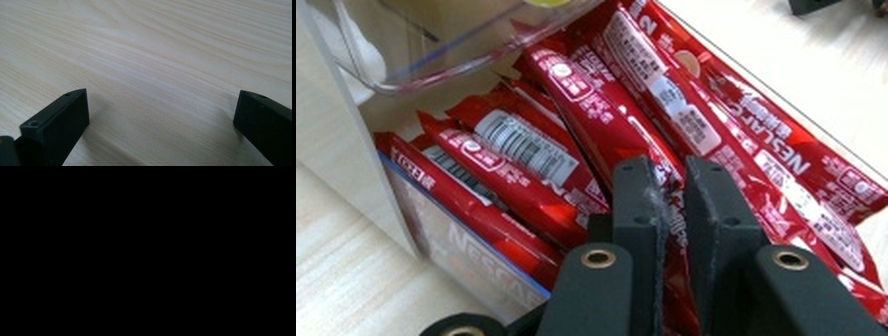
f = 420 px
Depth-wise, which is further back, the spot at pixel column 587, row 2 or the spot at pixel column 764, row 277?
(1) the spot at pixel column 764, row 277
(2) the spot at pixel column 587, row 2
2
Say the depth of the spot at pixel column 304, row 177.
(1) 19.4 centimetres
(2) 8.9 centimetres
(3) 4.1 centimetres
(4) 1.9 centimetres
1
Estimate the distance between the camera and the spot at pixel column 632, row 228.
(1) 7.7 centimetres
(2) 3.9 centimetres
1
